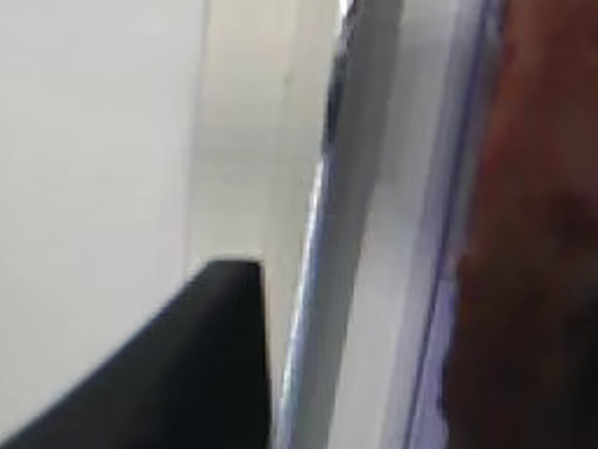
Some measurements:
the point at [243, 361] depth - 97 millimetres
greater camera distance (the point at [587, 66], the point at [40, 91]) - The point at [40, 91]
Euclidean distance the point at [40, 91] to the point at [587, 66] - 120 millimetres
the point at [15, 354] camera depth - 223 millimetres
